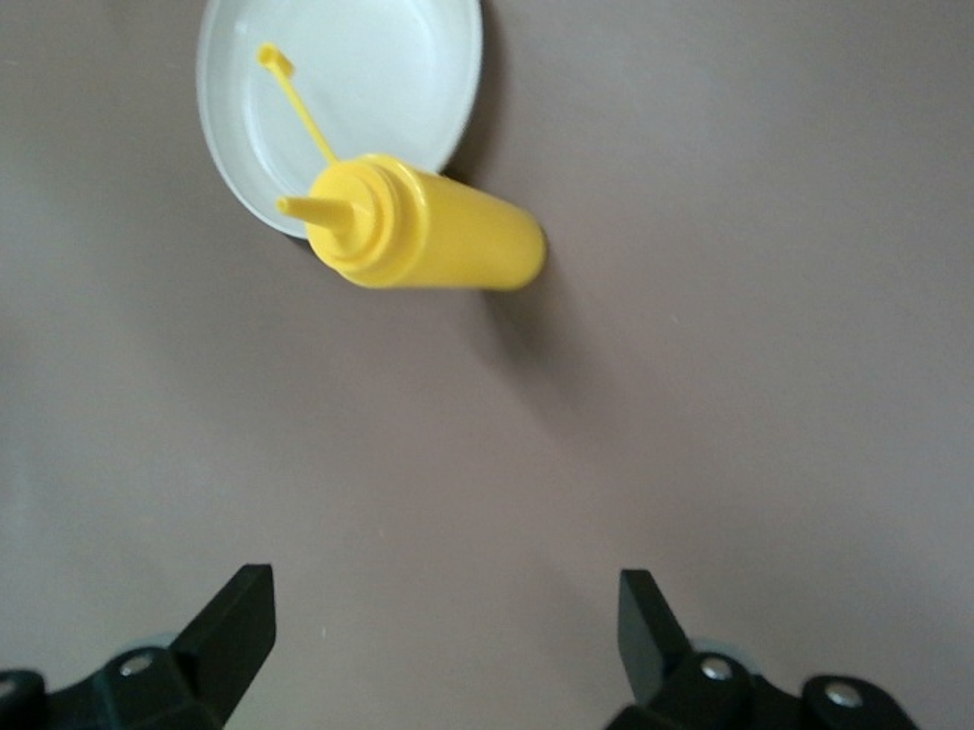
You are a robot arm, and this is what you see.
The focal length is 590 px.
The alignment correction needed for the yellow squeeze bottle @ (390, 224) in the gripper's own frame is 0.022 meters to the left and 0.103 meters up.
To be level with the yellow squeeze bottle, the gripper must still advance 0.042 meters.
